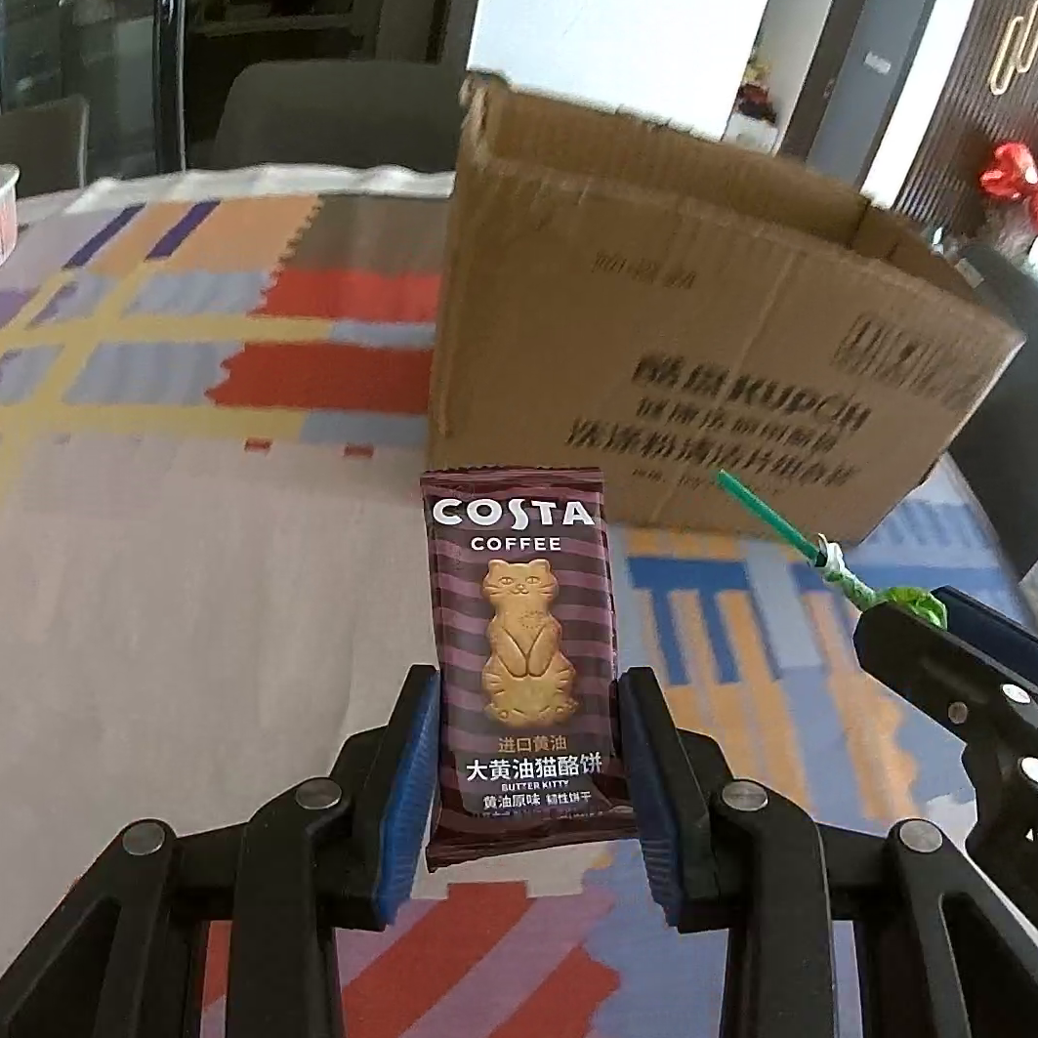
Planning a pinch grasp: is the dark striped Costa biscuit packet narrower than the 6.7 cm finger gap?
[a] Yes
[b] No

a

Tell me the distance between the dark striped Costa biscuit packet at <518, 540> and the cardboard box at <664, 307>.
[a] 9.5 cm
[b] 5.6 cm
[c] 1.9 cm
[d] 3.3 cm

a

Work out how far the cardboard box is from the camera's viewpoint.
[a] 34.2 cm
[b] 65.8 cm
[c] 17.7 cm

c

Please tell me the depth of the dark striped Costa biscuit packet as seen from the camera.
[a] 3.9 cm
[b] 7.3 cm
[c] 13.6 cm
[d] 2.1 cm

c

